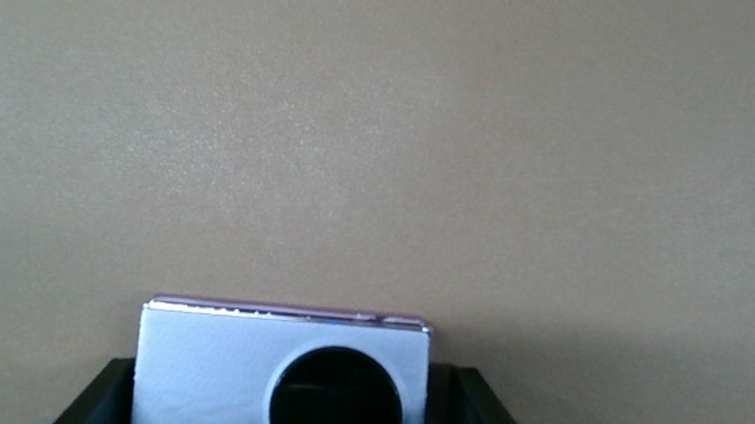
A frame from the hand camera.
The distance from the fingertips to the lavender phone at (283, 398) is 4 cm.
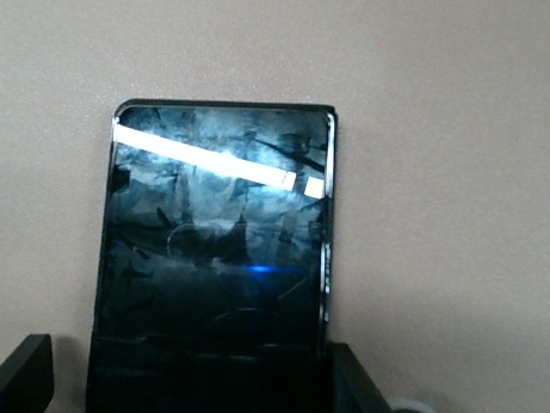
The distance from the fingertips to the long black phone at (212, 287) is 4 cm.
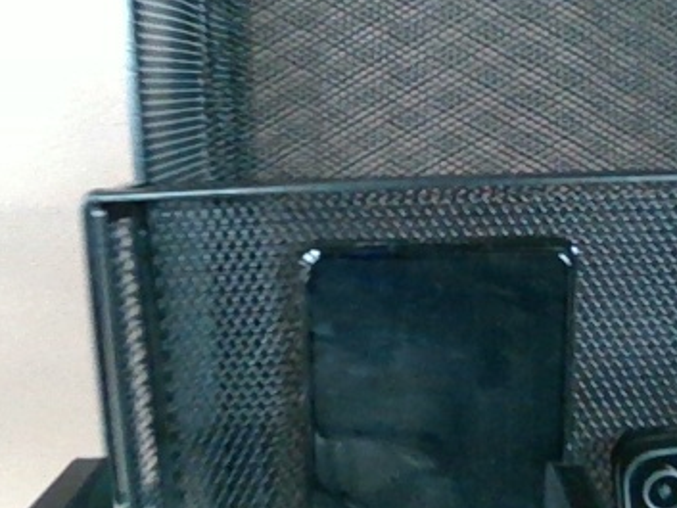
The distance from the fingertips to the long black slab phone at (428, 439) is 4 cm.
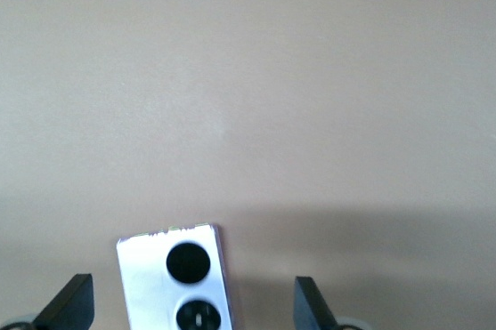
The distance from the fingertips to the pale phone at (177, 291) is 8 cm.
